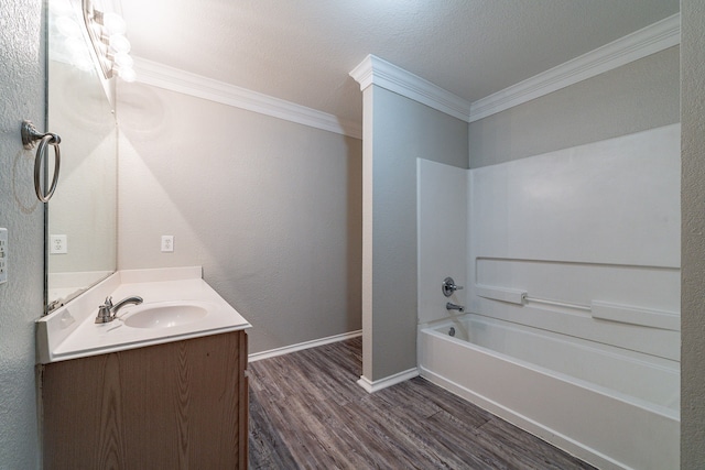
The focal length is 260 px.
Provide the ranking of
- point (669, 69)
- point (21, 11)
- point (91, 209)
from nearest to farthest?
1. point (21, 11)
2. point (91, 209)
3. point (669, 69)

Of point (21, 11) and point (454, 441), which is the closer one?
point (21, 11)

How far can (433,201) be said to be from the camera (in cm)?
221

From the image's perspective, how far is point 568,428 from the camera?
1356 millimetres

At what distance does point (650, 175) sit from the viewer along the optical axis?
1574mm

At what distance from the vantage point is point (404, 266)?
2049 millimetres

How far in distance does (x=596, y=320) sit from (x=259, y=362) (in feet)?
8.33

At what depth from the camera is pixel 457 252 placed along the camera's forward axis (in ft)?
7.86

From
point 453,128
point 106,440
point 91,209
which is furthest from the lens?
point 453,128

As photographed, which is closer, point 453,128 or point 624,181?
point 624,181

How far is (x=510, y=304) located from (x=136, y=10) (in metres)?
3.19

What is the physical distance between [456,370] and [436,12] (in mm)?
2238

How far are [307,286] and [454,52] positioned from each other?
2.22 meters

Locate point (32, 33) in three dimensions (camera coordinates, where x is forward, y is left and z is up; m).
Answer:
(0.71, 0.87, 0.55)

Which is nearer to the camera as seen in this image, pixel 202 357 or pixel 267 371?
pixel 202 357

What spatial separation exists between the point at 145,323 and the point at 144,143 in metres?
1.34

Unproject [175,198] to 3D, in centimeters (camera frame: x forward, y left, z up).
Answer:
(200, 134, 28)

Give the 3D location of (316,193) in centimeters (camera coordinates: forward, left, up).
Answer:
(263, 36, 42)

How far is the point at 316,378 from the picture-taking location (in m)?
2.03

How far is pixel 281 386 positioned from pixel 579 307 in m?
2.18

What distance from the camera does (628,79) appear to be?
1686mm

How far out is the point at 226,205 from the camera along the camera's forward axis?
7.18 ft

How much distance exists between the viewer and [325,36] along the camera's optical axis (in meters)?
1.65
